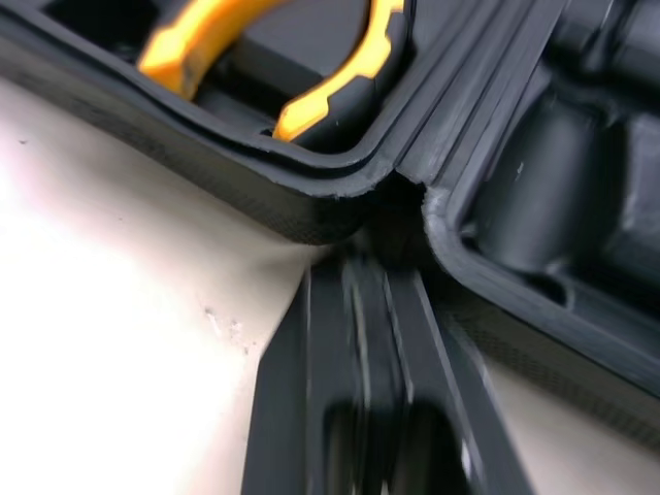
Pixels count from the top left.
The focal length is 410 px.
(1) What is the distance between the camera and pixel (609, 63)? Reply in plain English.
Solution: Pixel (609, 63) lies at roughly 11.9 cm from the camera.
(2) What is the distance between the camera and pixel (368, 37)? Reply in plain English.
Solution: Pixel (368, 37) lies at roughly 9.6 cm from the camera.
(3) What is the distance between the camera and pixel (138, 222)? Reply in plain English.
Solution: Pixel (138, 222) lies at roughly 9.9 cm from the camera.
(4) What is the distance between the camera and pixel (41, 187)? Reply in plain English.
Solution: Pixel (41, 187) lies at roughly 10.3 cm from the camera.
